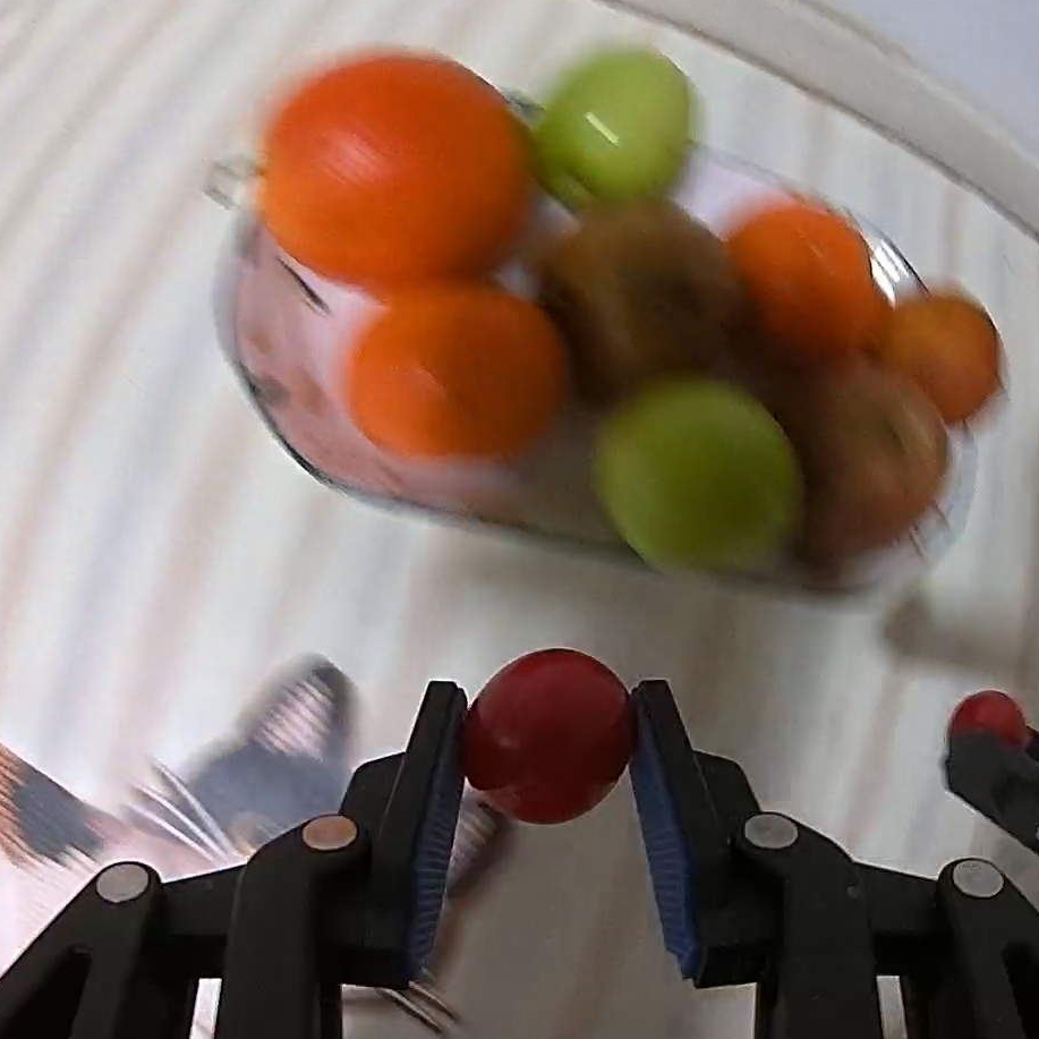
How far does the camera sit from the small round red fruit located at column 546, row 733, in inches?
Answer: Around 4.2 in.
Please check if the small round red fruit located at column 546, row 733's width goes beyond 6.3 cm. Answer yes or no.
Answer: No.
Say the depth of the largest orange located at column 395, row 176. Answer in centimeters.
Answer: Around 17.0 cm.
